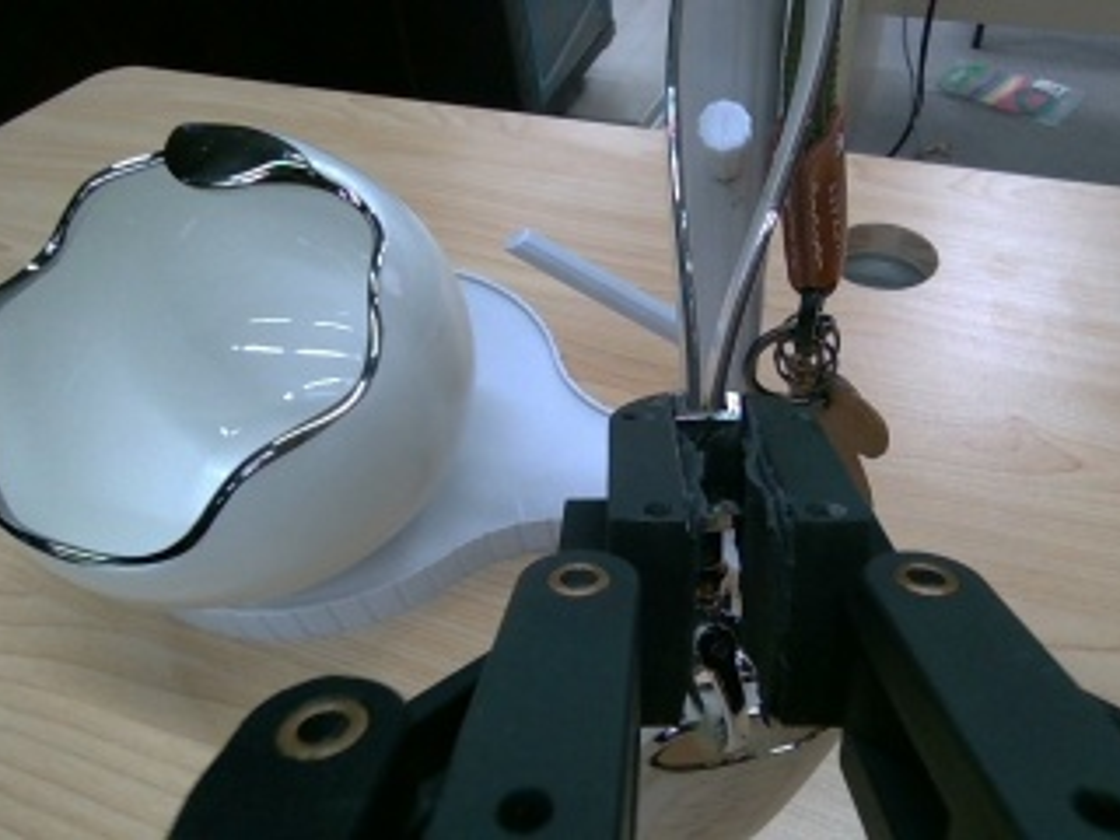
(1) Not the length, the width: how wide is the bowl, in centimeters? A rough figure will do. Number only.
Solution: 12
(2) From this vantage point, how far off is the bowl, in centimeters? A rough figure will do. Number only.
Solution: 25
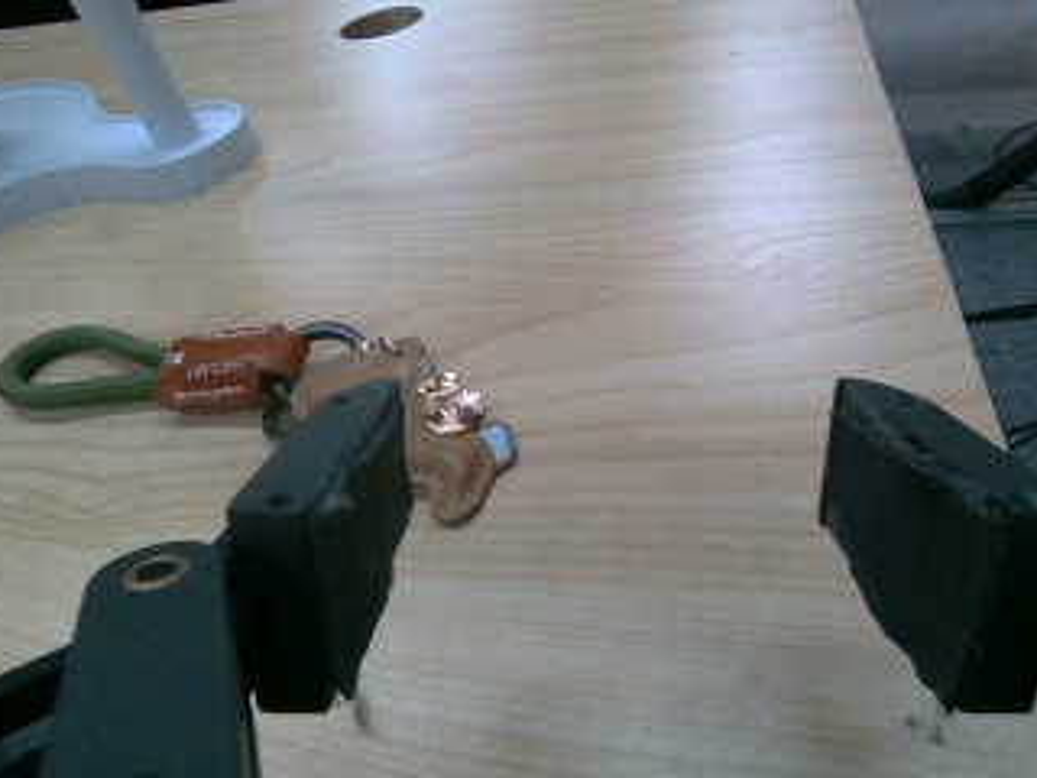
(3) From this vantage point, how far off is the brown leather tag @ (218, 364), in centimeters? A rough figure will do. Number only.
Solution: 18
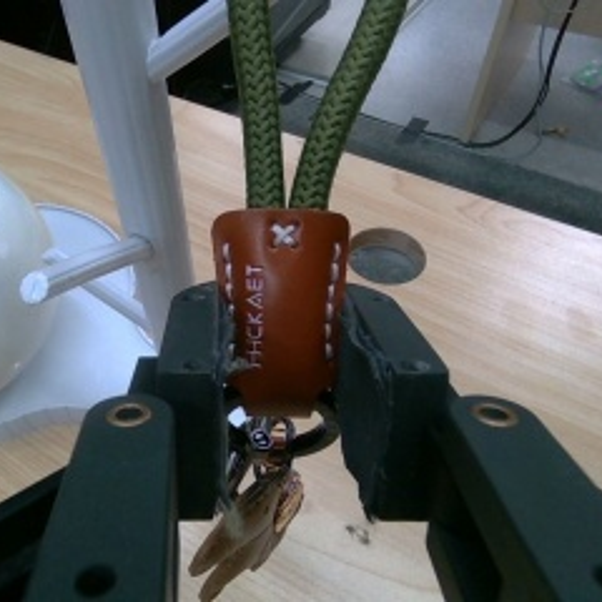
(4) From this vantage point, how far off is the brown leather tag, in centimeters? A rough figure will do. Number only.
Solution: 9
